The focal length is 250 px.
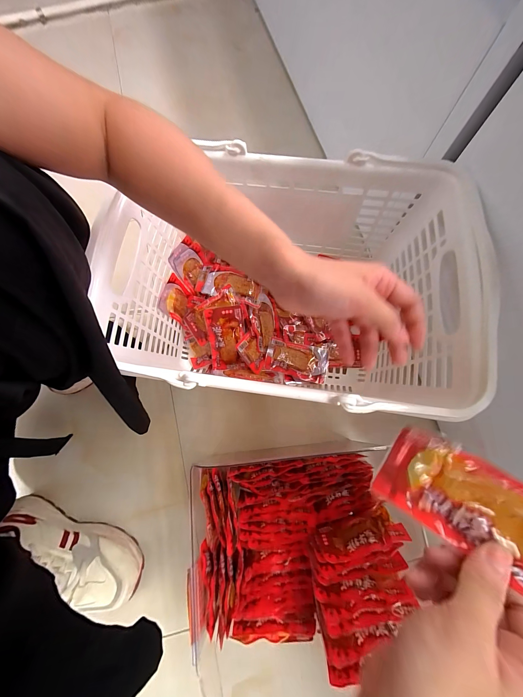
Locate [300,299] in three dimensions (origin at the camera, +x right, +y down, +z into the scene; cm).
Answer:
(3.3, -4.1, 20.4)

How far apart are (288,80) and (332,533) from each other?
1088 millimetres

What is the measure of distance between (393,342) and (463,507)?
12.3 centimetres

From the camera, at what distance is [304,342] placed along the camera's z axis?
469 millimetres

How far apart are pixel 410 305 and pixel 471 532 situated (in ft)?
0.533

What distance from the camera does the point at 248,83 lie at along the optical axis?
2.423 feet

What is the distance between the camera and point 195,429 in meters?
0.462

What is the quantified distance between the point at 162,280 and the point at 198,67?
92.6cm

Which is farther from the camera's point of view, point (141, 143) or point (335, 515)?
point (335, 515)

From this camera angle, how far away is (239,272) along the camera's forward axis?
450 mm

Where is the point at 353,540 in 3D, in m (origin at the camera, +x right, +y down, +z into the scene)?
(0.117, 0.243, 0.311)

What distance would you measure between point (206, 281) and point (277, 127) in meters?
0.736

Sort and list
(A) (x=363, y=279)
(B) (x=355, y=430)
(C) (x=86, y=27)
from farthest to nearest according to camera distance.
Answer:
(C) (x=86, y=27)
(B) (x=355, y=430)
(A) (x=363, y=279)

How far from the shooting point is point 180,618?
0.388m

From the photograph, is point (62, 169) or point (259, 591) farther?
point (259, 591)

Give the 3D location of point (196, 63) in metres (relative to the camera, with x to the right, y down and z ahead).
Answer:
(-0.213, -0.939, 0.811)

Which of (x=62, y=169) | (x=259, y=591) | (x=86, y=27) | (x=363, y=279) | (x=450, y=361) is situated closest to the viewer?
(x=363, y=279)

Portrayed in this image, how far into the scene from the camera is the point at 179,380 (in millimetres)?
246

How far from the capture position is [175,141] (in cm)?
20.2

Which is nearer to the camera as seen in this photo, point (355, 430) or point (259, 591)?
point (259, 591)

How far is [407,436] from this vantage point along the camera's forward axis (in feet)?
0.699

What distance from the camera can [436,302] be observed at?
12.75 inches

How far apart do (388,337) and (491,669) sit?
0.180 meters
